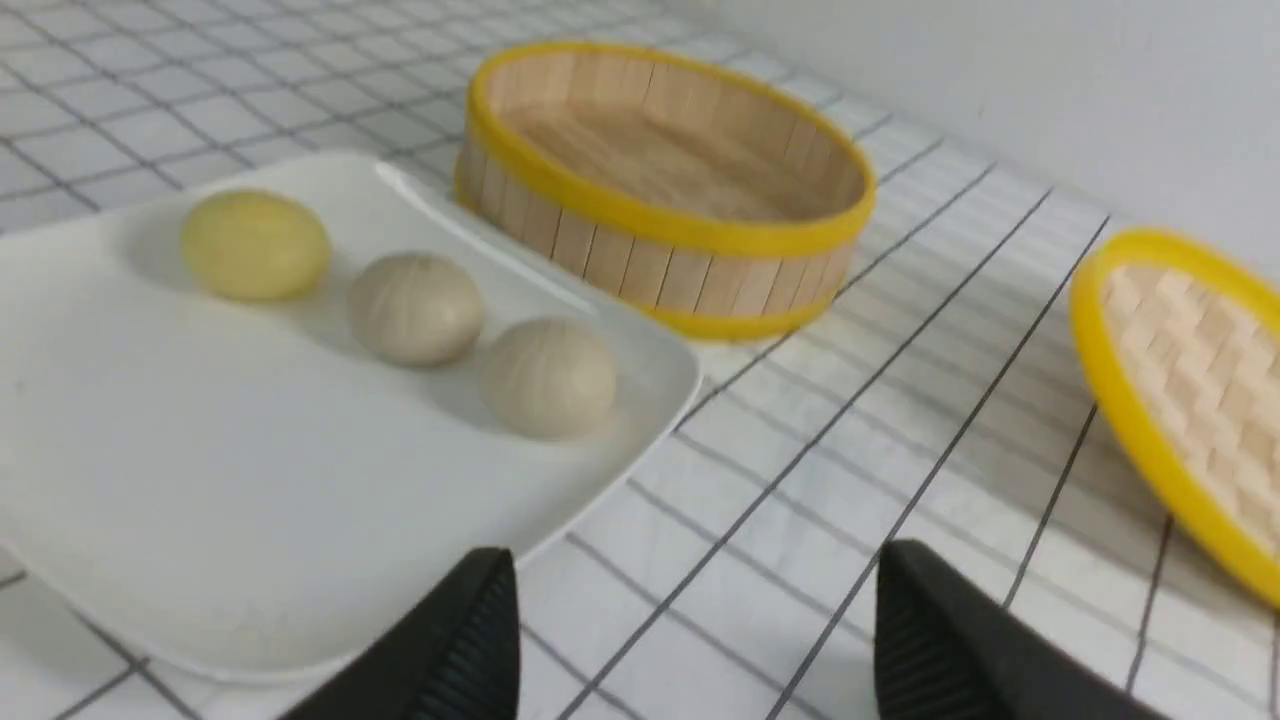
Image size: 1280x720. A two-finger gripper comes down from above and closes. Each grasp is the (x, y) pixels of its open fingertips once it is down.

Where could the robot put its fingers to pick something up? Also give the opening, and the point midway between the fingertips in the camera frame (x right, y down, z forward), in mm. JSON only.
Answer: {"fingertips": [[332, 345], [499, 344]], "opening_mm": 65, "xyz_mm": [-96, -13, 365]}

